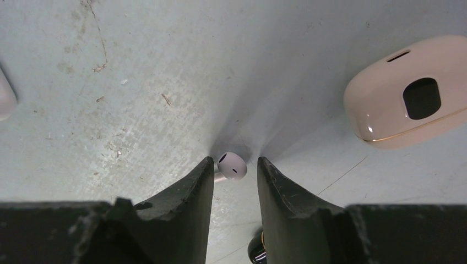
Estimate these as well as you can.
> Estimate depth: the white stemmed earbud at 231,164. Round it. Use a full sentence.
From where the picture was taken, the white stemmed earbud at 231,164 is about 14cm away.
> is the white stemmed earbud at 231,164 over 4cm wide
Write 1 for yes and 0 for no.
0
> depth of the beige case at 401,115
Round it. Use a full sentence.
The range from the camera to the beige case at 401,115 is 10cm.
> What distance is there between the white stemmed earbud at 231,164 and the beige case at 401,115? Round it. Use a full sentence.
The 3D distance between the white stemmed earbud at 231,164 and the beige case at 401,115 comes to 9cm.
